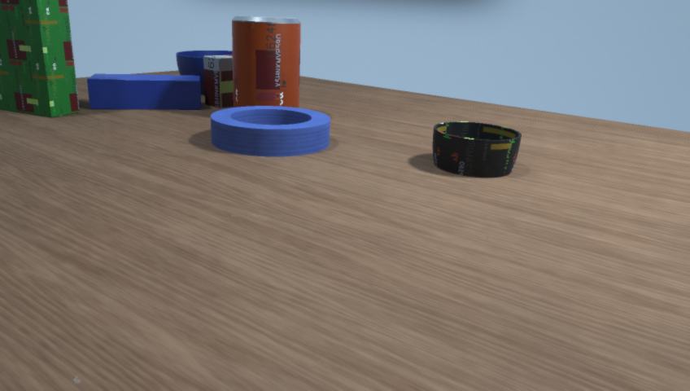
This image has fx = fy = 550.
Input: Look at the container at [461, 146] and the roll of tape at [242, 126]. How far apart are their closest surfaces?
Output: Roughly 10 cm.
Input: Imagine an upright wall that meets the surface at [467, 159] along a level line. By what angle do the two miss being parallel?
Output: Roughly 6 deg.
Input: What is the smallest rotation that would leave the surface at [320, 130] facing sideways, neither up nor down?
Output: Roughly 0 deg.
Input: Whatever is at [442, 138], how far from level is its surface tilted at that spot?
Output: Roughly 89 deg.
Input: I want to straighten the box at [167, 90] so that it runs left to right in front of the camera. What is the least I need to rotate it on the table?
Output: Roughly 14 deg.
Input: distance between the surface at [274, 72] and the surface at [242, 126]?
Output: Roughly 13 cm.
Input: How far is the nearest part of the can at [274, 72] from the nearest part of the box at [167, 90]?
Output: Roughly 5 cm.
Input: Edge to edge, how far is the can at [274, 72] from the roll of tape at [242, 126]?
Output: Roughly 2 cm.
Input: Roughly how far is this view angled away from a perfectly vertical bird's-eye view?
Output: Roughly 71 deg.
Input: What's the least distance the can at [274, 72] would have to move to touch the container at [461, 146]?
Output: Roughly 19 cm.
